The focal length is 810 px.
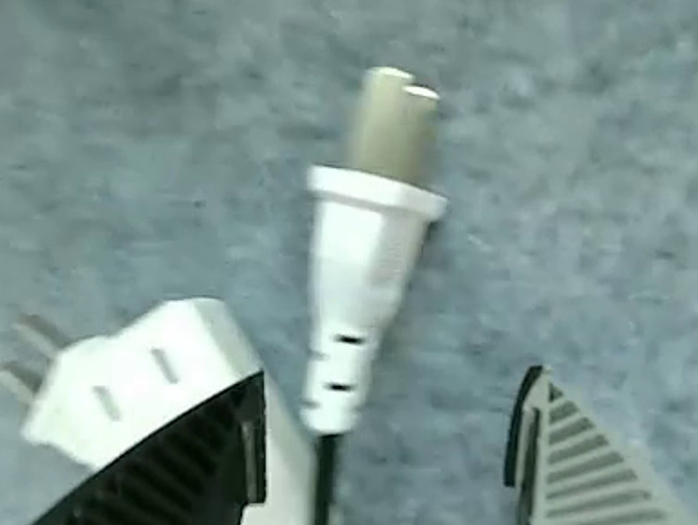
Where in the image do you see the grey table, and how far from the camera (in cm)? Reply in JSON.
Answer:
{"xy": [671, 53], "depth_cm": 10.5}

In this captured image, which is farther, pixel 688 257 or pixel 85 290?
pixel 85 290

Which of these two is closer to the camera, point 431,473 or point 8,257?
point 431,473

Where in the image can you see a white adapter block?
(163,379)

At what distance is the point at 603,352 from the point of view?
0.113 metres

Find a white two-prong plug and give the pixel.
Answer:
(358,279)

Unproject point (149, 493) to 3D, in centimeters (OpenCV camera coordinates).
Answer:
(-2.4, 2.8, 9.8)

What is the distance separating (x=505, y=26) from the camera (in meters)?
0.114

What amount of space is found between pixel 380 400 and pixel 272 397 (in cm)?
1.9

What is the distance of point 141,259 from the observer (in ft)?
0.480

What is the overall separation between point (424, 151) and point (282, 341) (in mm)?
39

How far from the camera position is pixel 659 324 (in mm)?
110

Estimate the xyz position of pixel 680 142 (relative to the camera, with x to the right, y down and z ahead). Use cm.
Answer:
(4.2, -1.5, 10.6)

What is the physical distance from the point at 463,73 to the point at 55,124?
0.079 metres

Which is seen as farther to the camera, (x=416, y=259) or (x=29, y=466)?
(x=29, y=466)

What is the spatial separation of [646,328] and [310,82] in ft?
0.199

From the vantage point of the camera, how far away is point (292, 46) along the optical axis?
0.420 feet

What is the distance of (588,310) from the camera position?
0.372ft

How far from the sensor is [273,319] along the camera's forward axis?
135 mm

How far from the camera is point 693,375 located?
109 millimetres
